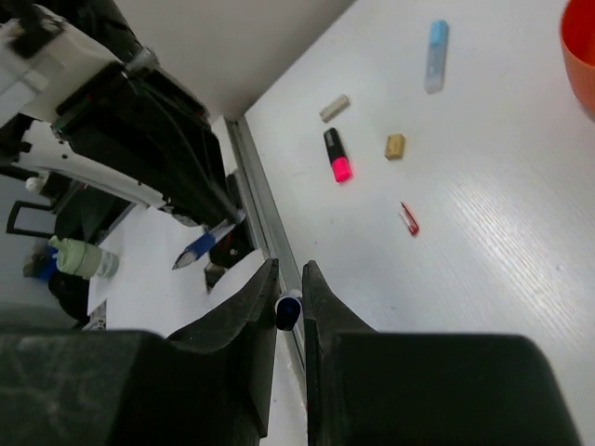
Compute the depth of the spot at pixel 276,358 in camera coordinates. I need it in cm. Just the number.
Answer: 51.5
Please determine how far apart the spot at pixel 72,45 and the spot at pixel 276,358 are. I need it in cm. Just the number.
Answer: 44.2
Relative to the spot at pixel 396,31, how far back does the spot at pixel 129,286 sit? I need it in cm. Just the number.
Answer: 26.4
